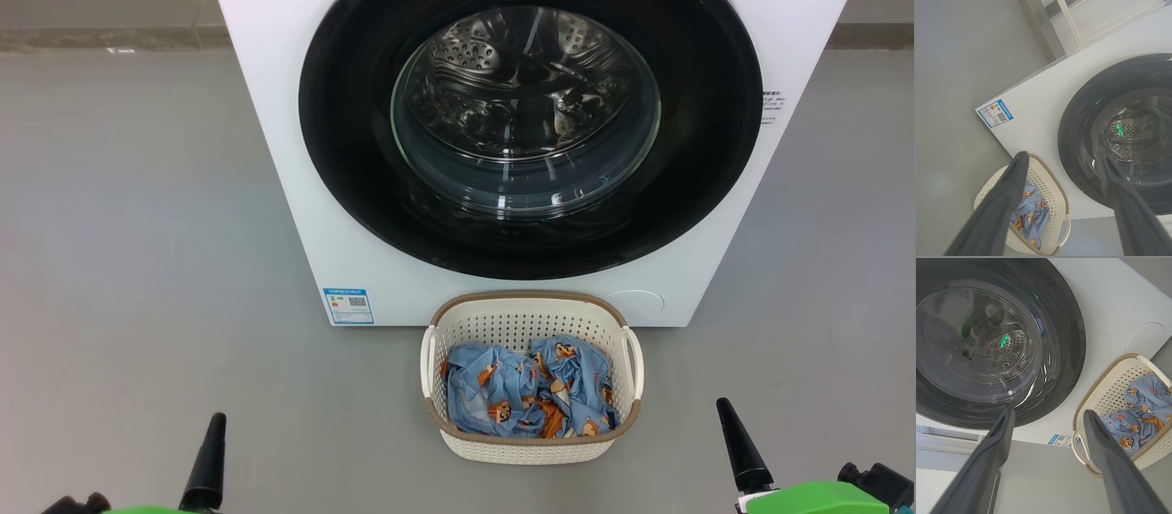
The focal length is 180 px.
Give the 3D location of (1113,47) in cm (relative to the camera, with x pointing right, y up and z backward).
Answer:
(15.0, 17.4, -36.4)

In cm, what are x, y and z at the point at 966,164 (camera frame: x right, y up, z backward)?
(-21.5, -10.2, -53.2)

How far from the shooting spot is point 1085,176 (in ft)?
1.754

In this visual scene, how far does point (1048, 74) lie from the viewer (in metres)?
0.440

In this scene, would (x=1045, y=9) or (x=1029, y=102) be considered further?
(x=1045, y=9)

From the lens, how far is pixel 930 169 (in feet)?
1.480

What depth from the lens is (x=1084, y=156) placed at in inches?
19.85

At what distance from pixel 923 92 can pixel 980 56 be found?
28.3 centimetres

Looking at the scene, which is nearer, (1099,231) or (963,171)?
(963,171)

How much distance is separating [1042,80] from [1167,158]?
1.422 ft

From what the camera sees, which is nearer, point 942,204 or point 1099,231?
point 942,204

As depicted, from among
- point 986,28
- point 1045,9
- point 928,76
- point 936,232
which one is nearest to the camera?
point 936,232

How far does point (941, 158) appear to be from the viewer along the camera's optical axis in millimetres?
479

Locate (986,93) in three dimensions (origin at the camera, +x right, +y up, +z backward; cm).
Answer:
(-20.7, 12.5, -67.3)

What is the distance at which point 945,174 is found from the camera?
0.477 m

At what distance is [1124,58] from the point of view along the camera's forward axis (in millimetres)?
369

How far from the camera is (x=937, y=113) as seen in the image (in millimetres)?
506

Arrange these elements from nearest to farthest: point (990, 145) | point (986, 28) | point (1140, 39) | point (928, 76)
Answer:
point (1140, 39) → point (928, 76) → point (990, 145) → point (986, 28)

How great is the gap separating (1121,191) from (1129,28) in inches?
14.68

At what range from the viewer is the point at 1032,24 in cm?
105.9

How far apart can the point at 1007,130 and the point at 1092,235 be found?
0.878 metres

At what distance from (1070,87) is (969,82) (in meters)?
0.367

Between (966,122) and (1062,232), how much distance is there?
0.462 meters
